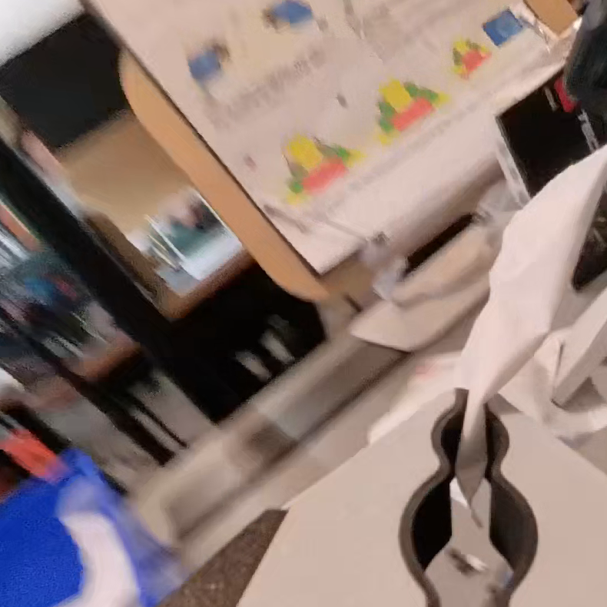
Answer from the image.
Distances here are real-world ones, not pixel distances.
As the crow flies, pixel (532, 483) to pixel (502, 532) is 0.01 m.
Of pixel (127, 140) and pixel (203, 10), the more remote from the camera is pixel (127, 140).
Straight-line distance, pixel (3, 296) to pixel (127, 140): 0.48 m.
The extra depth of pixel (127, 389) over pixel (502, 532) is 1.65 m.
